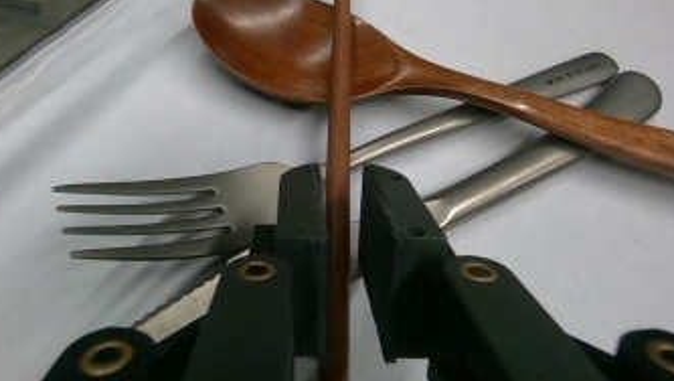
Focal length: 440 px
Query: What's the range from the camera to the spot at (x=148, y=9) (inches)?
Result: 5.9 inches.
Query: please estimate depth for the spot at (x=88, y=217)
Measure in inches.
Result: 4.4 inches.
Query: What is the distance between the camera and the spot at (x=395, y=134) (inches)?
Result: 5.4 inches.
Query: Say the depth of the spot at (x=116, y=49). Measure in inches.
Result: 5.5 inches.
